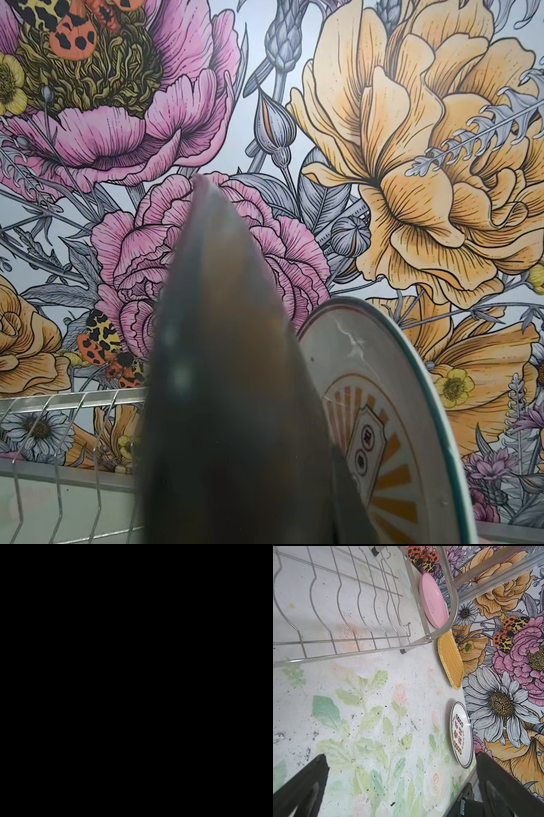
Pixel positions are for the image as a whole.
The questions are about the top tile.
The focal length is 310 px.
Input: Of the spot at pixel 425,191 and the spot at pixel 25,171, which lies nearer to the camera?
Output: the spot at pixel 425,191
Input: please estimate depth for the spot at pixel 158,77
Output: about 14.3 in
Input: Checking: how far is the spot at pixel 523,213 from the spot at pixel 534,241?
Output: about 1.5 in
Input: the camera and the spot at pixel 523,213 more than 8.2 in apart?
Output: yes
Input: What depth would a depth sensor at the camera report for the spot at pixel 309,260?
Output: about 15.7 in
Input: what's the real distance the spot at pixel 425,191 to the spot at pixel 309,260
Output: about 6.3 in
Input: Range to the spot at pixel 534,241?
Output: about 13.7 in
